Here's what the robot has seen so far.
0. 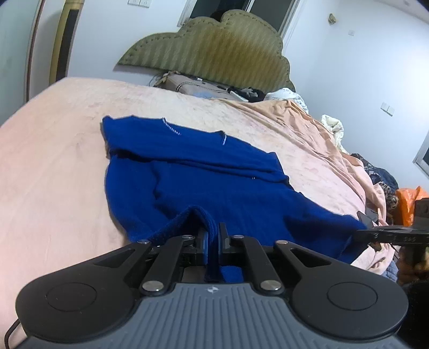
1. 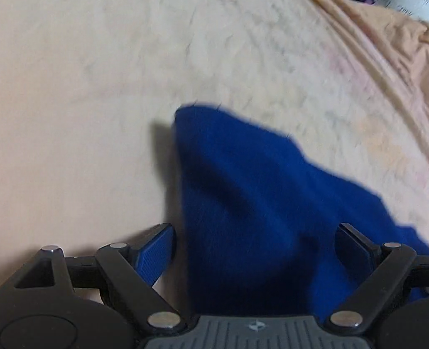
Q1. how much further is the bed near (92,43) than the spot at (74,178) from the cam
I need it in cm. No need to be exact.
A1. 4 cm behind.

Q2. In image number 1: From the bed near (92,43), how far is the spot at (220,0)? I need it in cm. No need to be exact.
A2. Roughly 18 cm.

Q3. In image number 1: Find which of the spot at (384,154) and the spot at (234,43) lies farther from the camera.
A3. Looks like the spot at (384,154).

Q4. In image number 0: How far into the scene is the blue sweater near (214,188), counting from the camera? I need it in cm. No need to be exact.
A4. 36 cm, roughly.

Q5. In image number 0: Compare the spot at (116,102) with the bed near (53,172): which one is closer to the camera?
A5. Pretty sure it's the bed near (53,172).

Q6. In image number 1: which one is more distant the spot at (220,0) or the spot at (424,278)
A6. I think the spot at (220,0).

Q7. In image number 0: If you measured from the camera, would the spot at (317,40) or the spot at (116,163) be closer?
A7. That's the spot at (116,163).

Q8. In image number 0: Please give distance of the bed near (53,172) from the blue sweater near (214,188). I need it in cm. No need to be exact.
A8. approx 28 cm

